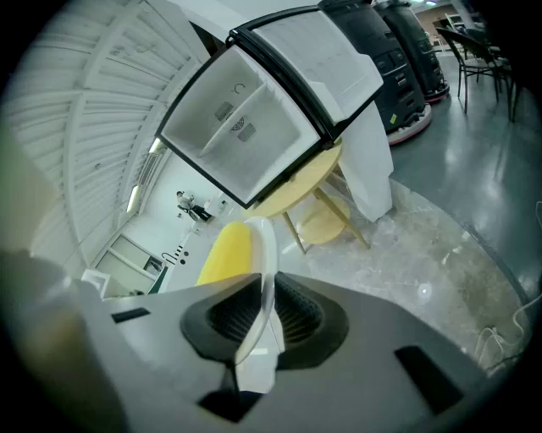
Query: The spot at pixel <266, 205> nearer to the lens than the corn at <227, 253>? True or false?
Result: False.
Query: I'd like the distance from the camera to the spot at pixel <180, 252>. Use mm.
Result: 2181 millimetres.
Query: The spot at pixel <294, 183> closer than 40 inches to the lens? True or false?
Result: True.
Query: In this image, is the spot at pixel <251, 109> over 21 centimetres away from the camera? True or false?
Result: True.
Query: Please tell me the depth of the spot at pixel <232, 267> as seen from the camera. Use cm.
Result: 12.4 centimetres.
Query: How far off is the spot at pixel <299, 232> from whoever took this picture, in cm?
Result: 89.3 centimetres.
